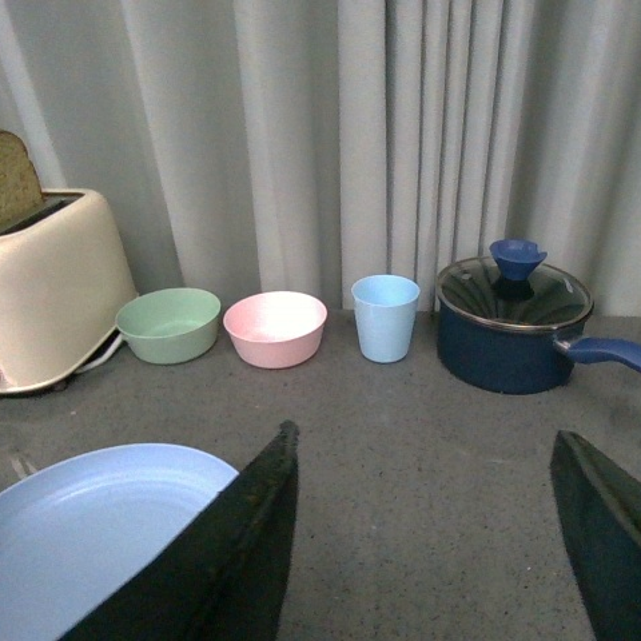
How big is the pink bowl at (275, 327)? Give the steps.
True size ≈ 11.1 cm
Edges: (226, 329), (322, 329)
Size in the image = 322 − 226 = 96 px
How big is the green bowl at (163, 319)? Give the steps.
True size ≈ 11.1 cm
Edges: (119, 330), (218, 322)
Size in the image = √((218 − 119)² + (330 − 322)²) = 99 px
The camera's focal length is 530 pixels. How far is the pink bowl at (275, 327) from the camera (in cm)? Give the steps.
Depth = focal length × true size / size in the image = 530 × 11.1 / 96 = 61.3 cm
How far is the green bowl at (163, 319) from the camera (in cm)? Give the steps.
Depth = focal length × true size / size in the image = 530 × 11.1 / 99 = 59.4 cm
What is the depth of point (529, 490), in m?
0.445
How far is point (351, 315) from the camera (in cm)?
71.3
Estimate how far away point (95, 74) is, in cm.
60.9
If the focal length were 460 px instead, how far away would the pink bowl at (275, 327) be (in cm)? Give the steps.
Depth = focal length × true size / size in the image = 460 × 11.1 / 96 = 53.2 cm
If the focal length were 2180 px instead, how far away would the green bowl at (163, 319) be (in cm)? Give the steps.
Depth = focal length × true size / size in the image = 2180 × 11.1 / 99 = 244.4 cm
